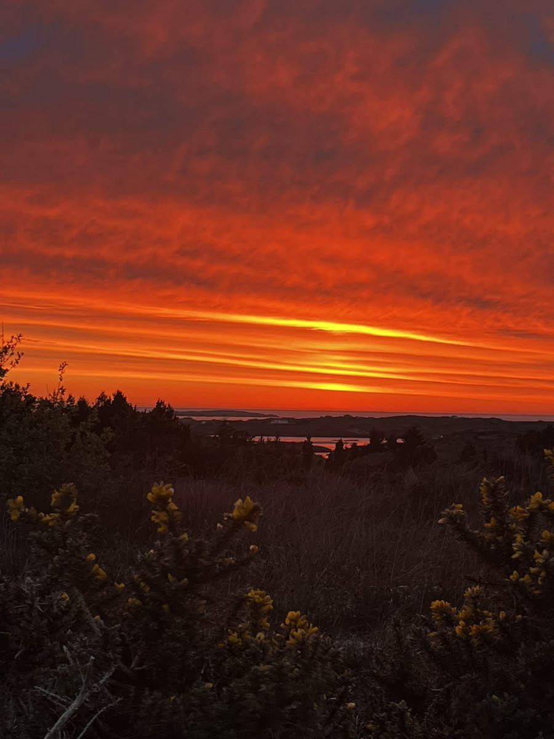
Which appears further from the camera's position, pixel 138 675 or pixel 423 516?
pixel 423 516

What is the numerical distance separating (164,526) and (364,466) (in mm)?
11548

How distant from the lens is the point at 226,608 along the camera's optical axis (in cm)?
303

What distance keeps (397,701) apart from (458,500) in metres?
7.25

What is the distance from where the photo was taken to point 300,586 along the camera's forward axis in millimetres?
5914

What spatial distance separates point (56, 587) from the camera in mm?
2635

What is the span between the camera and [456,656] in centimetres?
313

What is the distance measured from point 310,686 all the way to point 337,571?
4275 mm

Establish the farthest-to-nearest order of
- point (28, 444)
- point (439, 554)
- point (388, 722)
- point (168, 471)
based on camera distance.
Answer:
point (168, 471) → point (28, 444) → point (439, 554) → point (388, 722)

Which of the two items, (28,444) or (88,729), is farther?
(28,444)

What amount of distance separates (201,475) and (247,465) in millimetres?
1297

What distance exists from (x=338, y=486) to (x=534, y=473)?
13.1ft

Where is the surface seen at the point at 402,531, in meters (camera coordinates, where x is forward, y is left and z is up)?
(7.80, -1.37, -1.77)

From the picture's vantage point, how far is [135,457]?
12188mm

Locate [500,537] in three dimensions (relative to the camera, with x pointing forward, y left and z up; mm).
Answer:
(3268, -1021, -769)

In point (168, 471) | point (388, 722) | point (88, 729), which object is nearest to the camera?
point (88, 729)

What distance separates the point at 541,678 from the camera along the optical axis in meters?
2.78

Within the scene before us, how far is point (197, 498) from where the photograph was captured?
914 centimetres

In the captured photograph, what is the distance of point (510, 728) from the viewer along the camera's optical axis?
2678 mm

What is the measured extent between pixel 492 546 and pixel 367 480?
8.49 meters

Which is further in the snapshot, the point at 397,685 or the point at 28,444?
the point at 28,444

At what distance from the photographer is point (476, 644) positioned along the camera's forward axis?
309 centimetres

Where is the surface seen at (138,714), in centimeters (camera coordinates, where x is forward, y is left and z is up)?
(230, 45, -111)
